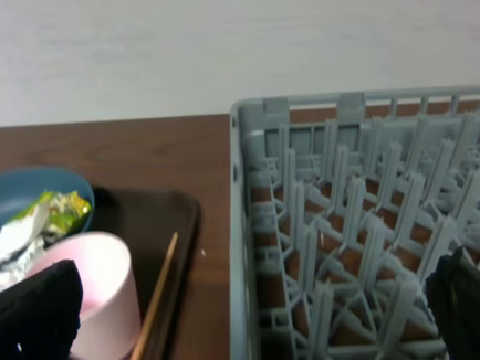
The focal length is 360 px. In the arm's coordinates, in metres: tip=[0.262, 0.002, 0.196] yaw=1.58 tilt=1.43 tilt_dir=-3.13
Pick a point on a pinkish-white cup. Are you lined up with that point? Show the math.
Pinkish-white cup: at (111, 321)
Where the gripper would land if it went straight down: below the image
Gap right in the image: about -0.105 m
Gap up in the image: about 0.085 m
Image right, in the arm's axes = (cos(yaw), sin(yaw)) = (cos(1.58), sin(1.58)) = (-0.009, 1.000)
Image up, in the arm's axes = (-sin(yaw), cos(yaw)) = (-1.000, -0.009)
Move = gap right * image right + gap up * image up = -0.105 * (-0.009, 1.000) + 0.085 * (-1.000, -0.009) = (-0.084, -0.106) m
Goal = tip + move = (0.262, 0.002) + (-0.084, -0.106) = (0.178, -0.104) m
Distance to move = sqrt((-0.084)^2 + (-0.106)^2) = 0.135 m
Lined up (within 0.02 m)? 0.135 >= 0.02, so no
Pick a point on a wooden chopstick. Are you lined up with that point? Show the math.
Wooden chopstick: at (143, 339)
Where the gripper would land if it went straight down: below the image
Gap right in the image: about -0.102 m
Gap up in the image: about 0.105 m
Image right, in the arm's axes = (cos(yaw), sin(yaw)) = (cos(1.58), sin(1.58)) = (-0.009, 1.000)
Image up, in the arm's axes = (-sin(yaw), cos(yaw)) = (-1.000, -0.009)
Move = gap right * image right + gap up * image up = -0.102 * (-0.009, 1.000) + 0.105 * (-1.000, -0.009) = (-0.104, -0.103) m
Goal = tip + move = (0.262, 0.002) + (-0.104, -0.103) = (0.158, -0.101) m
Distance to move = sqrt((-0.104)^2 + (-0.103)^2) = 0.146 m
Lined up (within 0.02 m)? 0.146 >= 0.02, so no
